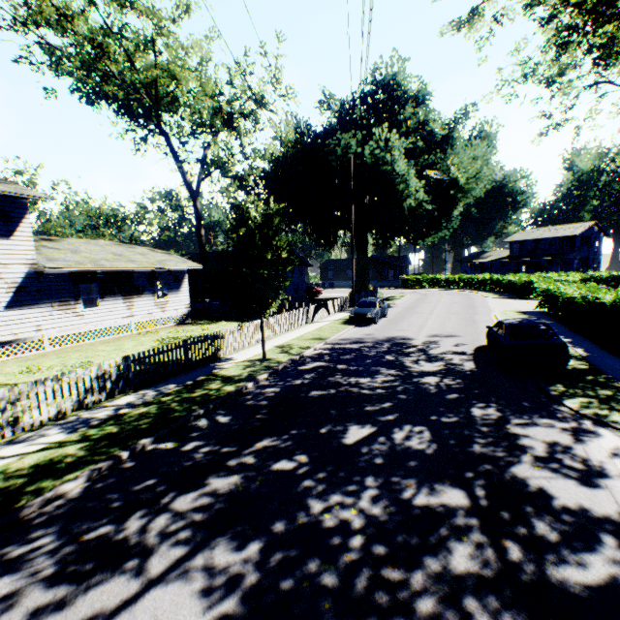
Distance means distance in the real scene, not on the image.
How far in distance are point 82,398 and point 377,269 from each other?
6861 centimetres

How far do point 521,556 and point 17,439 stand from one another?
10506 millimetres

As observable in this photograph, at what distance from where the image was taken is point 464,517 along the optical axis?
4.81 m

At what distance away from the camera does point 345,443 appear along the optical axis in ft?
23.0

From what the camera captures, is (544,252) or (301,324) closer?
(301,324)

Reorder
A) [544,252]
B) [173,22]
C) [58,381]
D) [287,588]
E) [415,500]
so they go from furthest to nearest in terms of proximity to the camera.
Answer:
[544,252], [173,22], [58,381], [415,500], [287,588]

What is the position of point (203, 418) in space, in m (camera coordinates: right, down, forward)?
(-2.92, 2.98, 8.55)

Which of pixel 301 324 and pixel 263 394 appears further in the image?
pixel 301 324

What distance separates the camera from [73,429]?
26.0 ft

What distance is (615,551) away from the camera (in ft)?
13.6

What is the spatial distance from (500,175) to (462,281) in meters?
38.8

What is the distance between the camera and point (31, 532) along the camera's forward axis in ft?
16.0

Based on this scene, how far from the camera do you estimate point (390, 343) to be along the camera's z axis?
16.1 meters

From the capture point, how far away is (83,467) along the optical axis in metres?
6.31

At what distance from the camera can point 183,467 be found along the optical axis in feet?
20.9

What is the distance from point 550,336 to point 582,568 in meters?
8.80

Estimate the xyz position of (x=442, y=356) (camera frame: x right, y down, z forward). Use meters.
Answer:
(5.71, 2.03, 13.38)

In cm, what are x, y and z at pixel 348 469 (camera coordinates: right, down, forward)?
(75, 313, 609)

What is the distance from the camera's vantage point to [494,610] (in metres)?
3.51

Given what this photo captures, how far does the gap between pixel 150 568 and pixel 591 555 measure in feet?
19.3

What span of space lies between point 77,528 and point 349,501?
4.38 metres

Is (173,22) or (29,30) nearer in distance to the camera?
(173,22)

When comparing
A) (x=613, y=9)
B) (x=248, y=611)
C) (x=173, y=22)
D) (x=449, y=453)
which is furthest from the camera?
(x=173, y=22)
